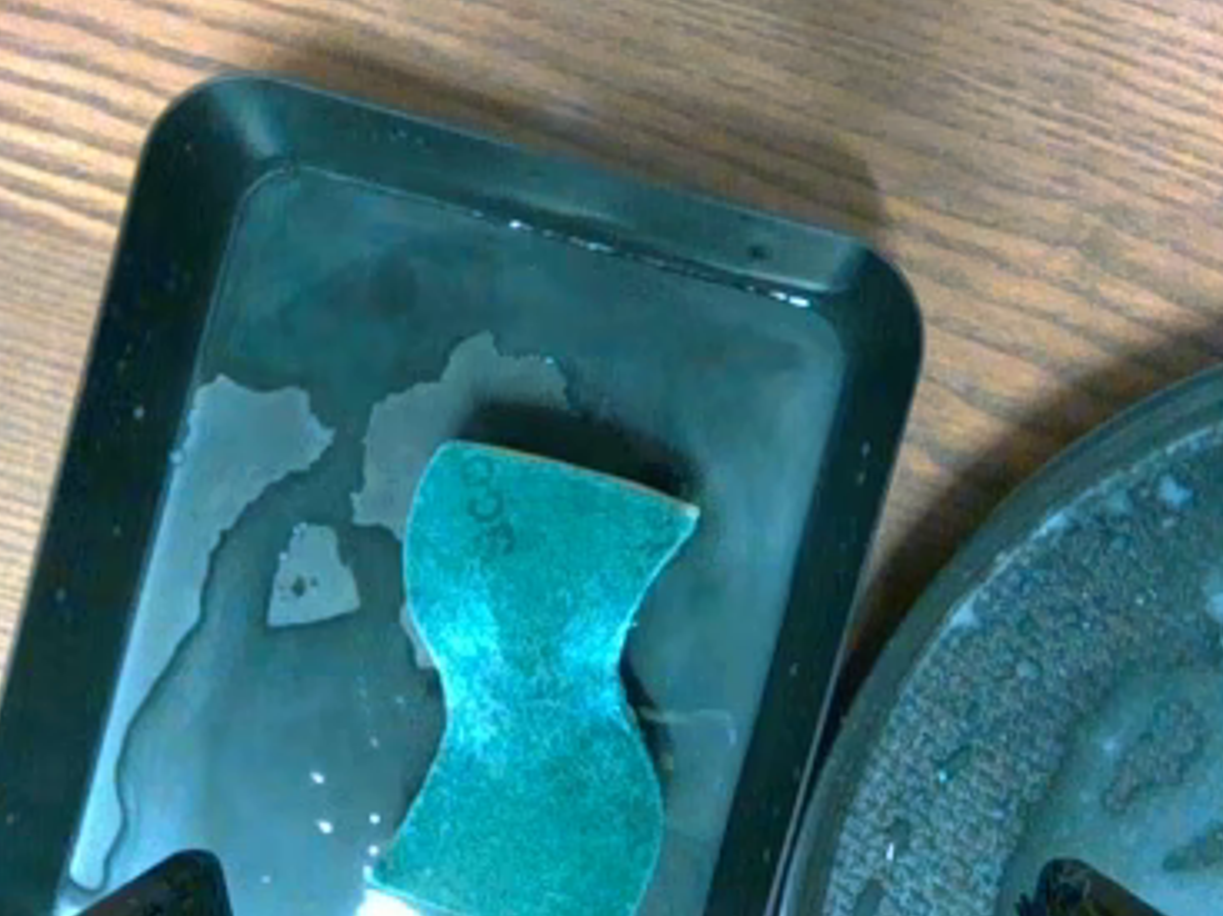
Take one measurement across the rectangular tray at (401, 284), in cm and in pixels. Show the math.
Physical size ≈ 19.4 cm
Opposite edges: (40, 543), (811, 754)
Size in pixels = √((811 - 40)² + (754 - 543)²) = 799 px
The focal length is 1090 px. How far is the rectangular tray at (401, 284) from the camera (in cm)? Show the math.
Distance = focal length × physical size / size in pixels = 1090 × 19.4 / 799 = 26.5 cm
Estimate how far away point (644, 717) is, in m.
0.291
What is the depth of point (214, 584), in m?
0.289
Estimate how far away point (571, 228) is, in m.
0.288
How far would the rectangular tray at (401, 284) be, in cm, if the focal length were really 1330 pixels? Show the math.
Distance = focal length × physical size / size in pixels = 1330 × 19.4 / 799 = 32.3 cm
